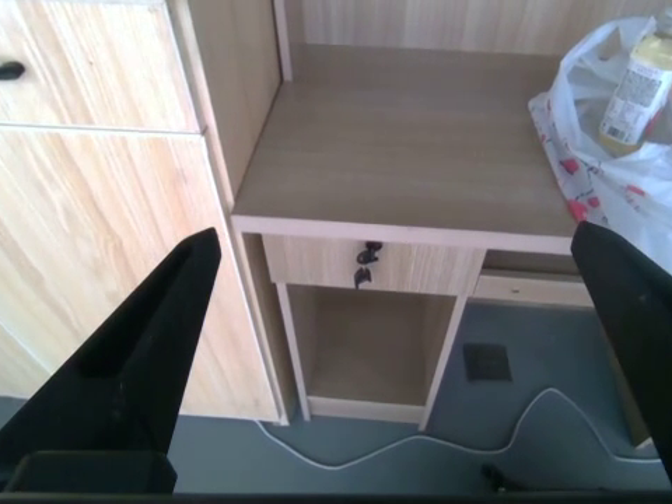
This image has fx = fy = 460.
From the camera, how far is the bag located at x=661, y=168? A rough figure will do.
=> 45 cm
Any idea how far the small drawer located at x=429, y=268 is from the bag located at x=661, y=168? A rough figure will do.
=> 28 cm
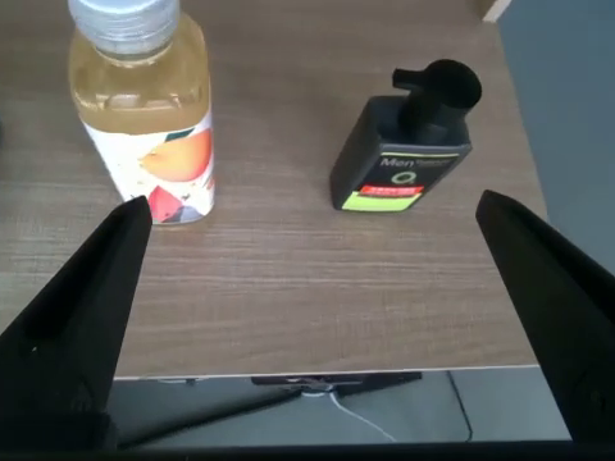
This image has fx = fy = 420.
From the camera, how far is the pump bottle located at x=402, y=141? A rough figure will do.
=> 22 cm
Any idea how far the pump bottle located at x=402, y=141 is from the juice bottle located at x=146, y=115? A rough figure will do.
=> 13 cm
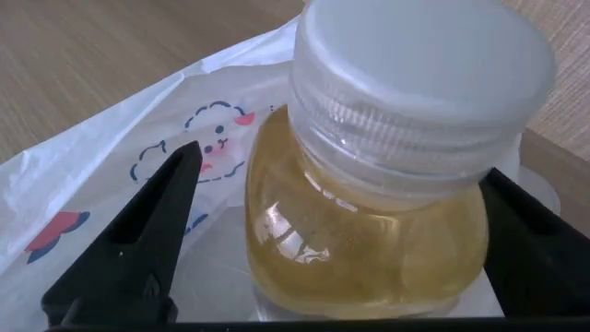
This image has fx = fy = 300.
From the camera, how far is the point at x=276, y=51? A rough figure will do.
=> 14 cm
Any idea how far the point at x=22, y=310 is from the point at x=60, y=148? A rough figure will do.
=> 7 cm
